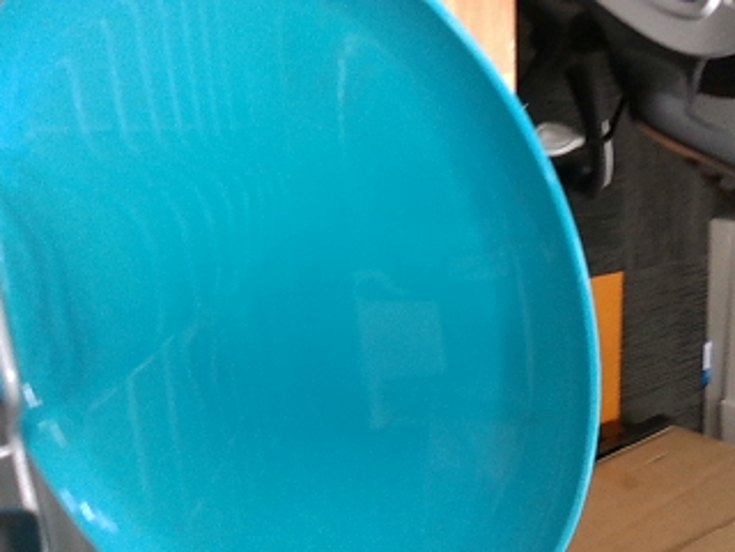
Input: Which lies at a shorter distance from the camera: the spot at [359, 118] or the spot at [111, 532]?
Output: The spot at [359, 118].
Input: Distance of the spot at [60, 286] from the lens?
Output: 7.5 inches.
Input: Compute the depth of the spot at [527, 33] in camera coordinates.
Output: 48.9 inches.
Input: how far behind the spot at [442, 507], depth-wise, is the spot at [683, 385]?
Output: 63.7 inches.
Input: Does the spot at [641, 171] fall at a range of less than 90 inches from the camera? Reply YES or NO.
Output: YES.
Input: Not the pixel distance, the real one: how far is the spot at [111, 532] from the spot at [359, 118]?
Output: 5.5 inches.
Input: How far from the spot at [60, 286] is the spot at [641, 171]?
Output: 60.3 inches.
